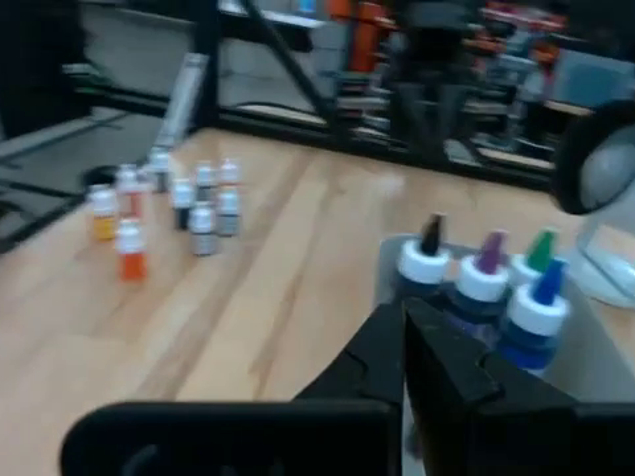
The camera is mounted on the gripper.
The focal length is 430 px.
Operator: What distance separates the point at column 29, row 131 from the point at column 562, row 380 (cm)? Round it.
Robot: Just about 314cm.
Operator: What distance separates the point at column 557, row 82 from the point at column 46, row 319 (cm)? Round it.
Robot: Just about 229cm.
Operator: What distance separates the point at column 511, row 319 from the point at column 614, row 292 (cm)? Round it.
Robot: Just about 26cm.
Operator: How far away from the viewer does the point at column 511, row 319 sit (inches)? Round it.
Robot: Its depth is about 9in.
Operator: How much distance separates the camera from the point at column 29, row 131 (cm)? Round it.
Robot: Somewhere near 270cm.
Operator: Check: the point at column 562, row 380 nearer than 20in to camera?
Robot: yes
